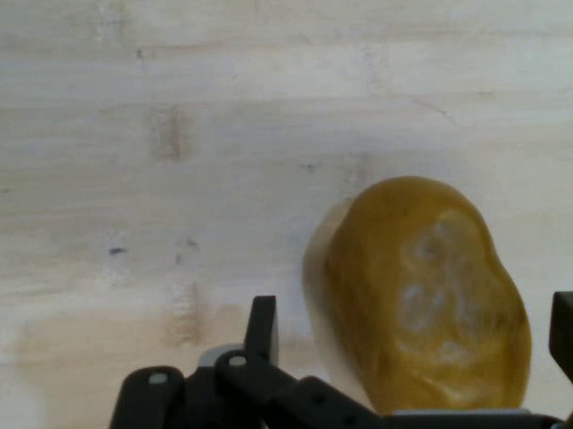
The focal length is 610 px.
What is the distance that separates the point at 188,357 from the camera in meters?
0.232

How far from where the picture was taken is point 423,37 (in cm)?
26.7

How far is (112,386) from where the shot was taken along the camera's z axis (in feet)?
0.746

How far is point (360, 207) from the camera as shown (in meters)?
0.215

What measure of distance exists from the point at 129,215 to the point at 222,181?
3.8cm

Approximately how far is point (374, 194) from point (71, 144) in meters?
0.118

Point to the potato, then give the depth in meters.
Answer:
(423, 292), 0.196 meters

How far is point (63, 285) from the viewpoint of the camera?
23.1 centimetres

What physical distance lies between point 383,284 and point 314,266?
5.2cm

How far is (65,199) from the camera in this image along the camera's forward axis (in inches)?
9.31

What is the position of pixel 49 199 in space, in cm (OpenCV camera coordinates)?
(-8.9, -0.6, 23.6)

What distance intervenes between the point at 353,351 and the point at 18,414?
12.0 centimetres

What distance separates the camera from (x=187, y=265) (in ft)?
0.781

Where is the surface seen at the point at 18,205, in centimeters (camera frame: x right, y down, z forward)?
(-10.0, -0.3, 23.4)

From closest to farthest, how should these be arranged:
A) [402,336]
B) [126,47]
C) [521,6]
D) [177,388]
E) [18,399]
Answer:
[177,388] < [402,336] < [18,399] < [126,47] < [521,6]

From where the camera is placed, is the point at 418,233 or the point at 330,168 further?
the point at 330,168

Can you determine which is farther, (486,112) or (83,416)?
(486,112)

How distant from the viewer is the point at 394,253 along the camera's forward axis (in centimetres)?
19.8
